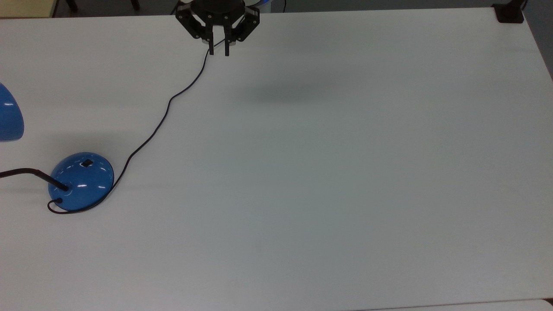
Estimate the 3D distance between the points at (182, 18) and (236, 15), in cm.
8.4
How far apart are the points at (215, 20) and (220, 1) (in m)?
0.07
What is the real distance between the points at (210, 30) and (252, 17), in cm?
7.1
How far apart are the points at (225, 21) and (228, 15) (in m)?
0.01
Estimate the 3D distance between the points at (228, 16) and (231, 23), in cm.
2.5
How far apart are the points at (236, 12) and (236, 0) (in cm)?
4.0
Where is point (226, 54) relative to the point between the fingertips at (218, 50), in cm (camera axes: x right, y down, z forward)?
1.5, 0.9, -0.6
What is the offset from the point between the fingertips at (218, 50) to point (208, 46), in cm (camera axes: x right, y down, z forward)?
-1.5, -0.1, -2.1
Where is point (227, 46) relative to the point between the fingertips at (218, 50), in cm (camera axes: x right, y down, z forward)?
1.8, 0.0, -2.7
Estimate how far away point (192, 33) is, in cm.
63.6
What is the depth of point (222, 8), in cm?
55.7
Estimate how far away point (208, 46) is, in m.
0.67
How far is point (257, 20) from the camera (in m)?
0.61
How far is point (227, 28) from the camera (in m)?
0.62
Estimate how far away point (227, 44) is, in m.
0.67
